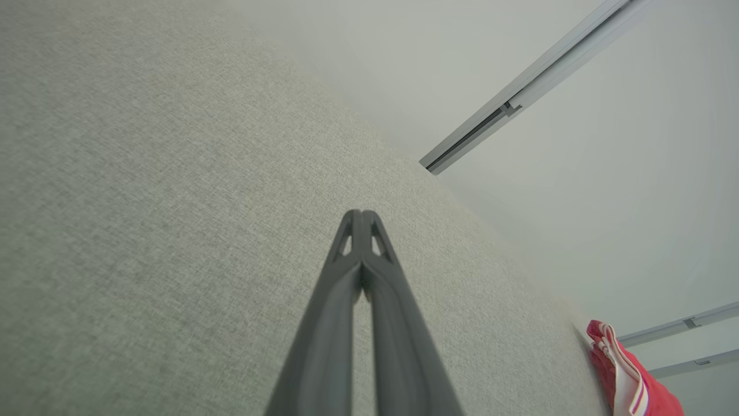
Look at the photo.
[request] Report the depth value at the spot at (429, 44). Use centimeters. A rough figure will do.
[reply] 60 cm
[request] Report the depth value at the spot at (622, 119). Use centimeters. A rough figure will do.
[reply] 62 cm
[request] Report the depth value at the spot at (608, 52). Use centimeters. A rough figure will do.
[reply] 55 cm
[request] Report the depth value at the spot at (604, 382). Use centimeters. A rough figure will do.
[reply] 38 cm
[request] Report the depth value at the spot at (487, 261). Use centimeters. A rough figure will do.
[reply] 37 cm
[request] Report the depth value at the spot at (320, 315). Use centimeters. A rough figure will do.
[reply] 6 cm
